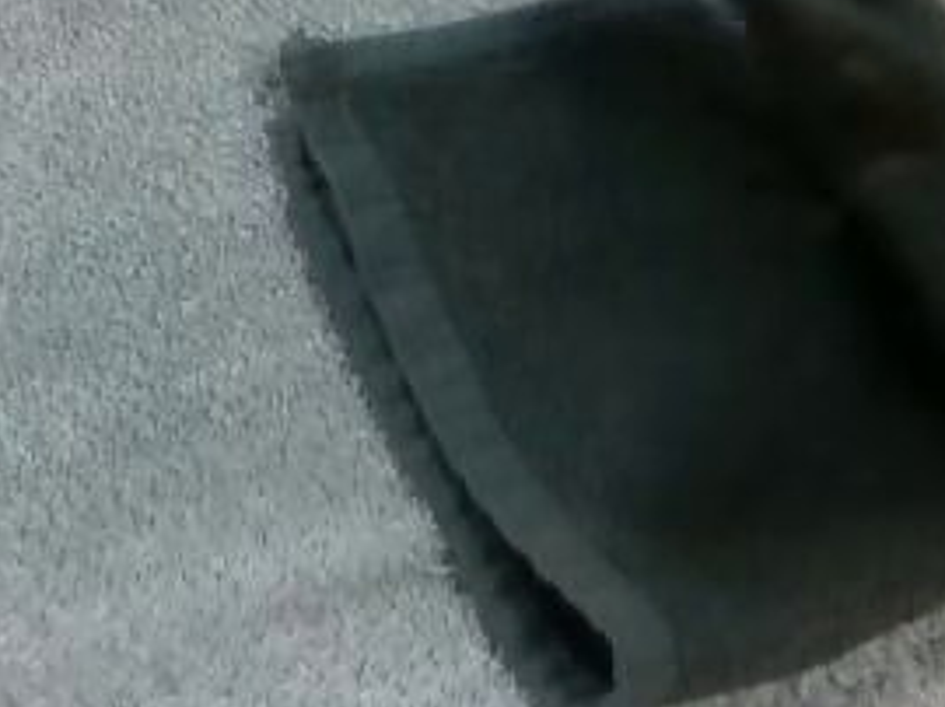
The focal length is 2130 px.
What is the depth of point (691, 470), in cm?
43.8
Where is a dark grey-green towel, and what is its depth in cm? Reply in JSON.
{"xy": [694, 467], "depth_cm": 43.9}
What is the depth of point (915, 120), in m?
0.472
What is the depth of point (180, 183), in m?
0.420
